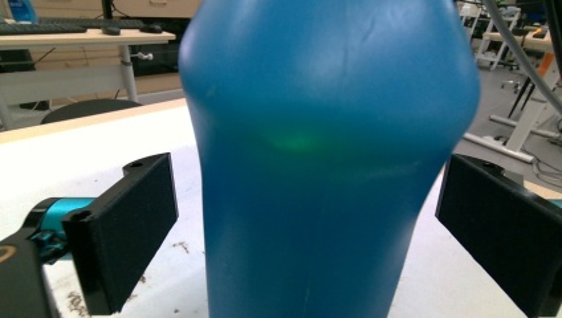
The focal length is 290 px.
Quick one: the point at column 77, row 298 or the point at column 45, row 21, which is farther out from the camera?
the point at column 45, row 21

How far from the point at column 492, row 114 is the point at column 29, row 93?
339 centimeters

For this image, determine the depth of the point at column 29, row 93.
137 centimeters

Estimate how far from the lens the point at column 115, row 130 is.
37 centimeters

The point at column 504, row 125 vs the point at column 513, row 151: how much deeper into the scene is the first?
54 centimeters

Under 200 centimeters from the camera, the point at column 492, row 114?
no

